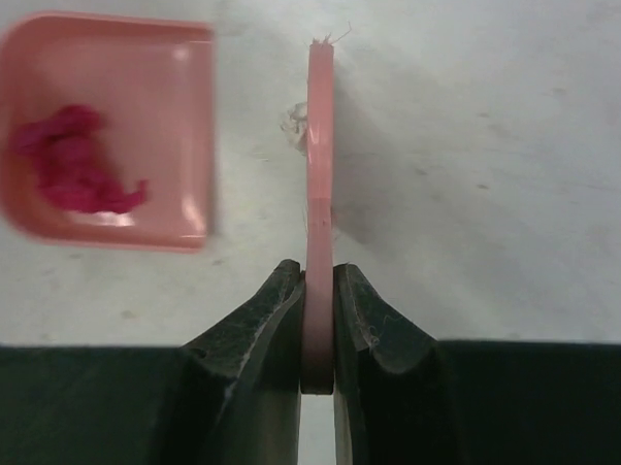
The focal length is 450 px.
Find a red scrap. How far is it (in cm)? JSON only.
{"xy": [55, 140], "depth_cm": 27.2}
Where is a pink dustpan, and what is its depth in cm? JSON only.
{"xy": [122, 65], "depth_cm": 29.2}
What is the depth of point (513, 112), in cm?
28.0
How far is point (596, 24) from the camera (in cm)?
26.7
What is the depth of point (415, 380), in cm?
4.0
